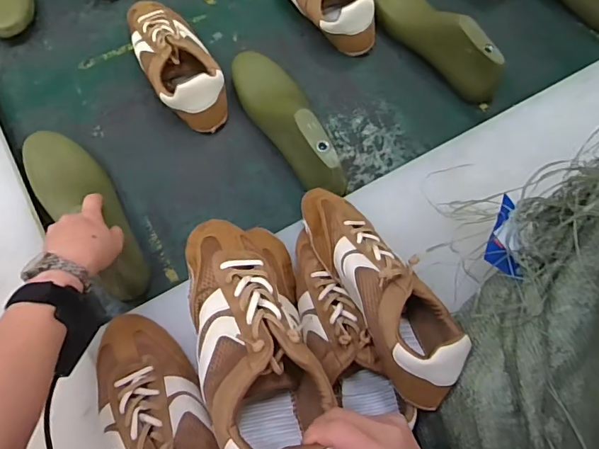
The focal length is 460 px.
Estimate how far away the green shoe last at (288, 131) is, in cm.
66.5
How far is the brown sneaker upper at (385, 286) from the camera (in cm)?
50.3
